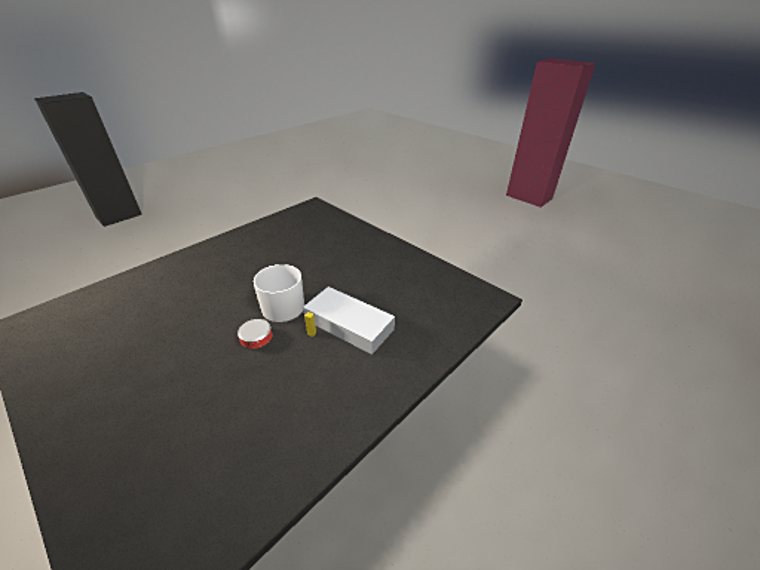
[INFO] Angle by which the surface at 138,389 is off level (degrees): 0
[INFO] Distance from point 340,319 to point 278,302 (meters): 0.180
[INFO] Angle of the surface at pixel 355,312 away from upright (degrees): 90
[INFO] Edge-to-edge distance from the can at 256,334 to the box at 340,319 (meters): 0.098
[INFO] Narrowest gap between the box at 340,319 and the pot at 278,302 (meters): 0.027
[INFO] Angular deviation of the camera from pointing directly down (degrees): 52
